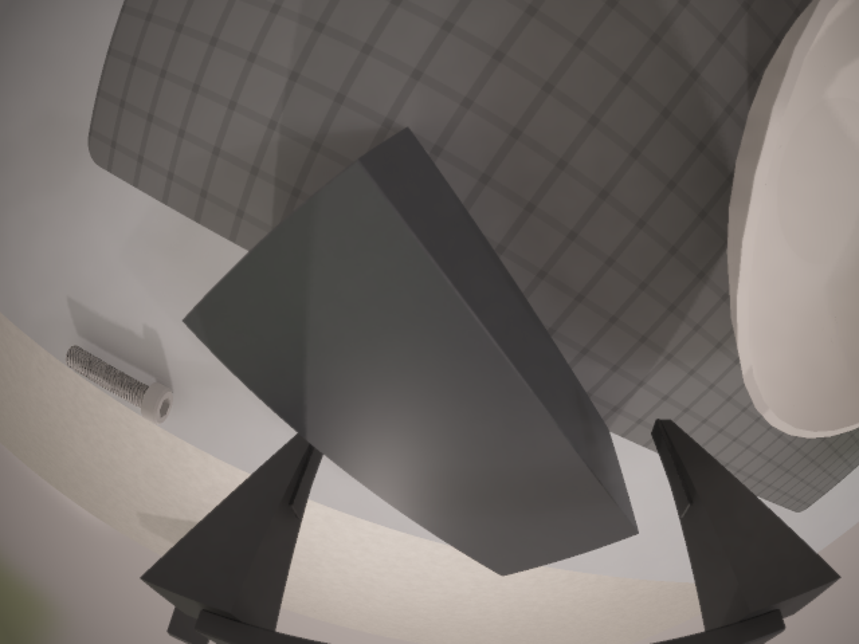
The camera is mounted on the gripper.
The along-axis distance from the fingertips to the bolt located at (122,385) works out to 14 mm.
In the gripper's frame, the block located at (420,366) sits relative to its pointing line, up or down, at 43 mm up.
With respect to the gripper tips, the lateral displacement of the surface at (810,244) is 114 mm right.
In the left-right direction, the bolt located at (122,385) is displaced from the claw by 168 mm left.
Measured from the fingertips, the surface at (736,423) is 128 mm away.
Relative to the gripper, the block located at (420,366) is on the left.
